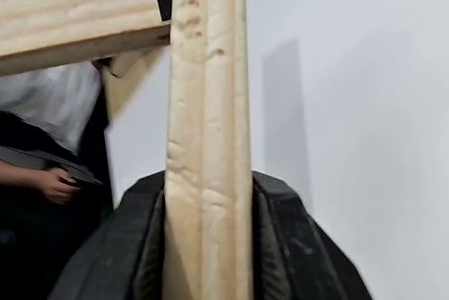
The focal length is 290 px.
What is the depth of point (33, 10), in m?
0.11
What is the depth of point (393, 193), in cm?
14.7
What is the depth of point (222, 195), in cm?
7.1
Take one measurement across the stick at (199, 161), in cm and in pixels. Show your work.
Actual span: about 2.1 cm
Opposite edges: (168, 160), (249, 163)
Apparent span = sqrt((249 - 168)^2 + (163 - 160)^2) = 81 px
